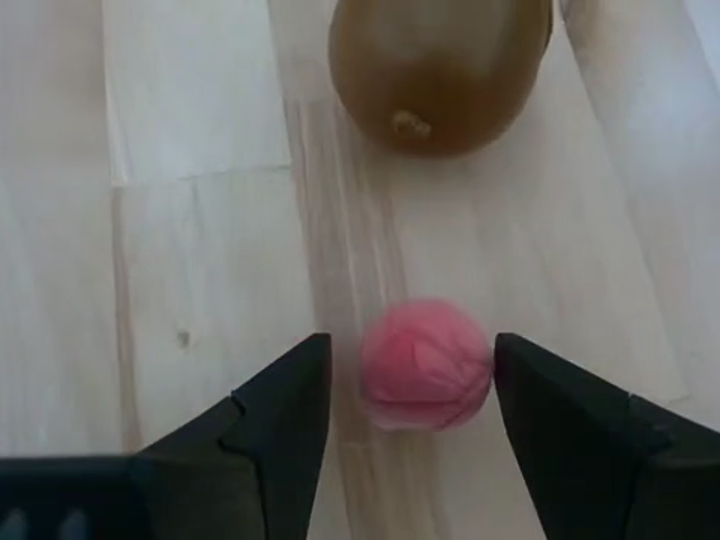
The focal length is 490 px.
The gripper tips — how far from the pink berry at 428,365 (cm)? No need to be exact. -> 1 cm
